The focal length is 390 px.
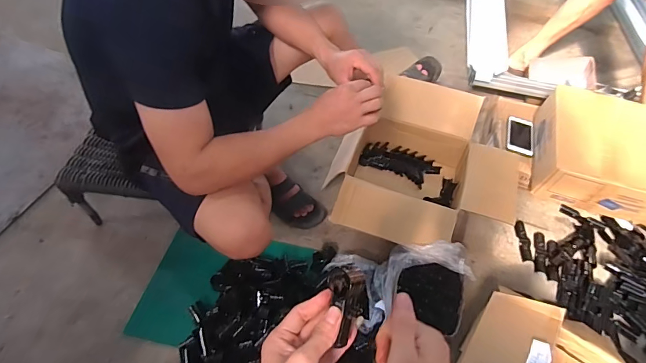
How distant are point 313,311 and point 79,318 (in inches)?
29.40

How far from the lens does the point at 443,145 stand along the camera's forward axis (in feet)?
3.950

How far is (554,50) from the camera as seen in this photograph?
176.6 cm

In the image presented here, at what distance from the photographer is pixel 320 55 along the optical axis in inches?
33.40

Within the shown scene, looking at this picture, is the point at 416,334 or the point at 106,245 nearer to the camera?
the point at 416,334

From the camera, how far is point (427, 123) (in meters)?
1.206

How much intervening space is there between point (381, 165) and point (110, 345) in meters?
0.852

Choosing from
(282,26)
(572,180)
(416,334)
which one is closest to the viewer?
(416,334)

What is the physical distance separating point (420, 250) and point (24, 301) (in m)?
0.945

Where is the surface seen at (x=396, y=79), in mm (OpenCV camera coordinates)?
(229, -317, 1200)

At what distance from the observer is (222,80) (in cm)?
87.0

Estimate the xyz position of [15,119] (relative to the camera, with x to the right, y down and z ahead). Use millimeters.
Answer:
(-968, -194, 1220)

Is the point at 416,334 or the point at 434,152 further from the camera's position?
the point at 434,152

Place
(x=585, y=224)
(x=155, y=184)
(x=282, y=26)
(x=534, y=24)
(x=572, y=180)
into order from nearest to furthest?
(x=155, y=184), (x=282, y=26), (x=572, y=180), (x=585, y=224), (x=534, y=24)

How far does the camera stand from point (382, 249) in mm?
1045

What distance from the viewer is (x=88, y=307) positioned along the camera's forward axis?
2.972 ft

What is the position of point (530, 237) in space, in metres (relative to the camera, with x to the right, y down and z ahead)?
(0.587, 0.158, 1.096)

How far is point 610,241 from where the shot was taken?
1091 mm

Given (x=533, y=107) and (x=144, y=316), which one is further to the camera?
(x=533, y=107)

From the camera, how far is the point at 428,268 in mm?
981

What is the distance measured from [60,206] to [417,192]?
39.90 inches

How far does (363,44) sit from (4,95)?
1432 millimetres

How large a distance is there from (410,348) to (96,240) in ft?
3.041
